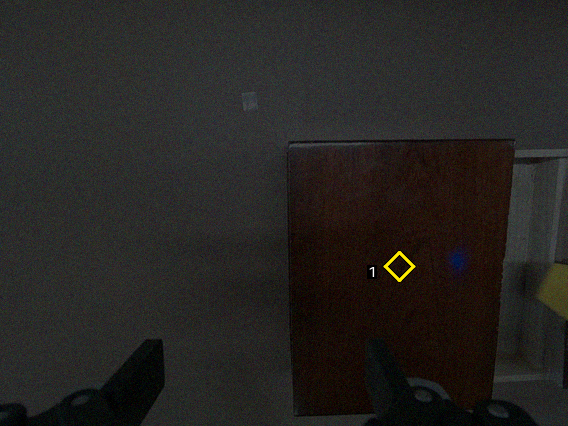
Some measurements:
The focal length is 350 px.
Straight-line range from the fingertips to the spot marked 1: 27.8 cm.
